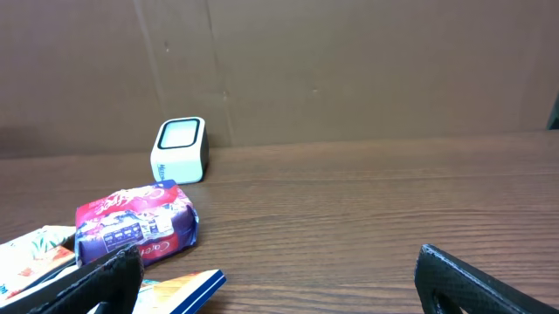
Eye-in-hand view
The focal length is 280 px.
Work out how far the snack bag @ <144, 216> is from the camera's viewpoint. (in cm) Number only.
32.4
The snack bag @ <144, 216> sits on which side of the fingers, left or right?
left
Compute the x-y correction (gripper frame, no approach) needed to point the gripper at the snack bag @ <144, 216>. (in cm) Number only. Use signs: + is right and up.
-15.3, -12.7
